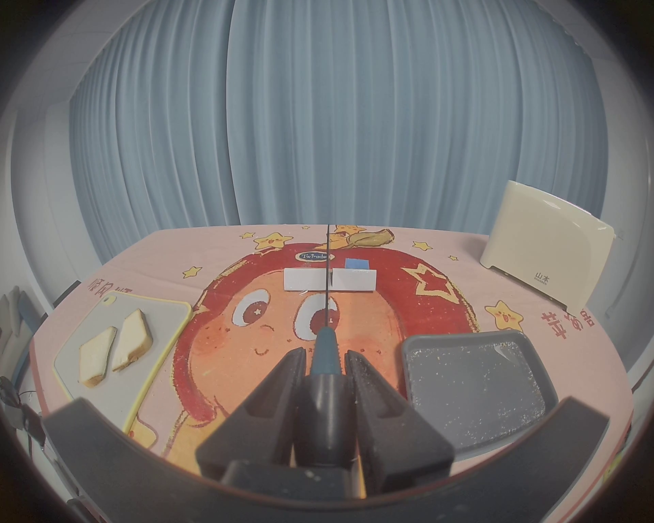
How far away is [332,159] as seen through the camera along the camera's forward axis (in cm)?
77.1

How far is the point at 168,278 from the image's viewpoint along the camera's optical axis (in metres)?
0.246

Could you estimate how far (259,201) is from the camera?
0.917 metres

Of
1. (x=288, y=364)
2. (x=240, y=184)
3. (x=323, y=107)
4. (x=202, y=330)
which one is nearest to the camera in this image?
(x=288, y=364)

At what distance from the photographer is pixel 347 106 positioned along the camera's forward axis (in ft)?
2.072

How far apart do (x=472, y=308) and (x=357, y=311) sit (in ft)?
0.499

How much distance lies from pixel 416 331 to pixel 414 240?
9.32 inches

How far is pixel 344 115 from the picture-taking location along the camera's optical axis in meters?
0.657

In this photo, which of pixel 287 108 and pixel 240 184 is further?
pixel 240 184

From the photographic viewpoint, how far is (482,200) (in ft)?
2.499

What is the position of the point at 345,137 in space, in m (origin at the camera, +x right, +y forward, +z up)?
(0.084, 0.710, 0.575)

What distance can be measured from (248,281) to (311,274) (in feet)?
0.320

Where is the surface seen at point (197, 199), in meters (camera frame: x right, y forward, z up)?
(-0.823, 0.932, 0.396)

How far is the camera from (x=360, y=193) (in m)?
0.841

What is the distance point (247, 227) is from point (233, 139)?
0.639m

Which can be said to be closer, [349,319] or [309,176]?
[349,319]

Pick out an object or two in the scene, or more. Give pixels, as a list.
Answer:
- dark grey plate (476, 389)
- knife (325, 343)

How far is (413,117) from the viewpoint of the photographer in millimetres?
622
